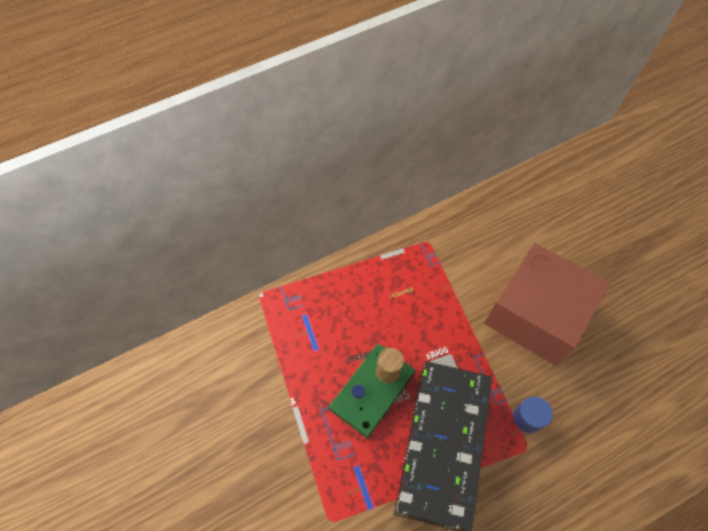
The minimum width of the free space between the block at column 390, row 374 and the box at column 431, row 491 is 9 mm.
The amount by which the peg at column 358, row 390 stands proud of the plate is 7 mm.
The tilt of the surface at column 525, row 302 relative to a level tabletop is 0 degrees.
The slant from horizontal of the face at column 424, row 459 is 0 degrees.
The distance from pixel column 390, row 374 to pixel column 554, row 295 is 261 mm.
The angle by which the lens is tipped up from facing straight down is 29 degrees.
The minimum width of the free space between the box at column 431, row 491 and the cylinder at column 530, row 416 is 48 mm.
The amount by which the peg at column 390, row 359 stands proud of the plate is 55 mm.
